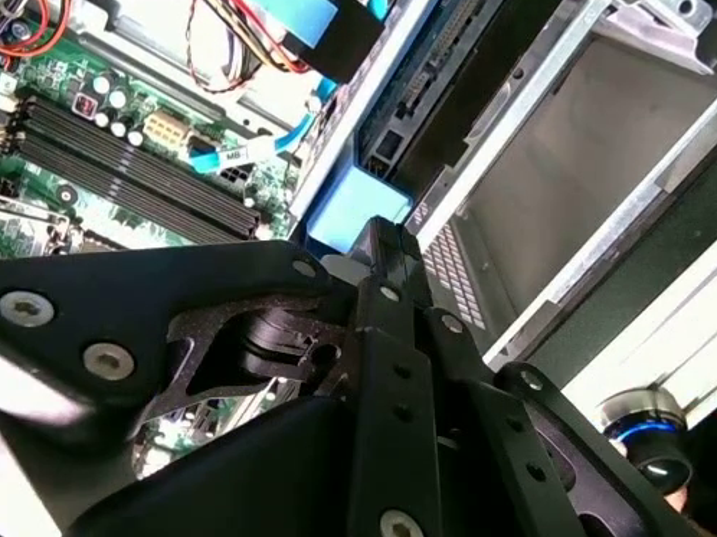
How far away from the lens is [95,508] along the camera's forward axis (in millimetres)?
58

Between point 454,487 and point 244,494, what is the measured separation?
3.4 centimetres

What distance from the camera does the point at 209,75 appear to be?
0.970 ft

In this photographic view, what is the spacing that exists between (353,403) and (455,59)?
108 mm

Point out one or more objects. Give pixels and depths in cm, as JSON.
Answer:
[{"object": "disk", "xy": [356, 205], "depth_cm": 17.2}]

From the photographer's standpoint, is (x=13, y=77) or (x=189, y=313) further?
(x=13, y=77)

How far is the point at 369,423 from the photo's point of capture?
0.08 metres

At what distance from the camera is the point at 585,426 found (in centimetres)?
11.2

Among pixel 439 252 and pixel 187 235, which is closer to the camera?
pixel 439 252

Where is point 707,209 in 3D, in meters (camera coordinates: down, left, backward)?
(-0.016, -0.095, -0.156)

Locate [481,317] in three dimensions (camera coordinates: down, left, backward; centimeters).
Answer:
(1.9, -4.8, -22.5)

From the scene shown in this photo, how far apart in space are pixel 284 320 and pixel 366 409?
0.115ft

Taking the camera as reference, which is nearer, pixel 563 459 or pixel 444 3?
pixel 563 459

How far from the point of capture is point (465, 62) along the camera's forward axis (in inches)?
6.13

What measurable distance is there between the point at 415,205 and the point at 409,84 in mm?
35

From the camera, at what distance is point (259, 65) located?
29.0 centimetres

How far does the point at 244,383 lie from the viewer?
0.11 meters

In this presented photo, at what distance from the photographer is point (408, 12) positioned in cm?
15.7
